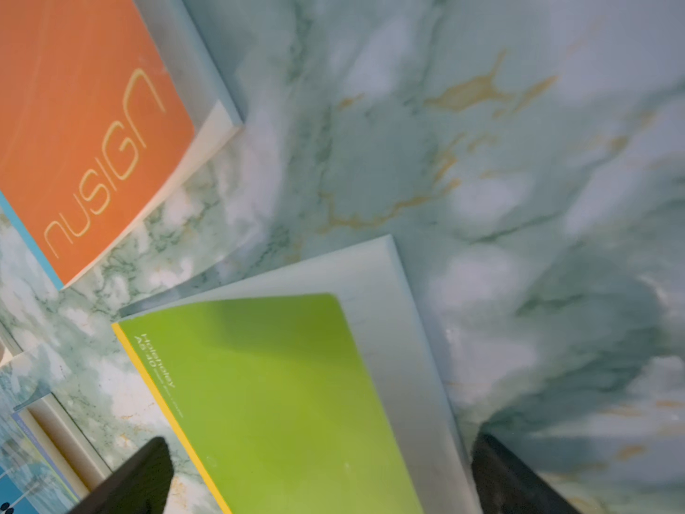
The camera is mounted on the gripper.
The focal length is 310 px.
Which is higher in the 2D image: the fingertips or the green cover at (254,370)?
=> the green cover at (254,370)
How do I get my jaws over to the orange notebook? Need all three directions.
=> 9.2 centimetres left, 9.6 centimetres up and 6.1 centimetres forward
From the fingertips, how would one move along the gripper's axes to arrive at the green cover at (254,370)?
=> 2.2 centimetres left, 0.2 centimetres up and 3.2 centimetres forward
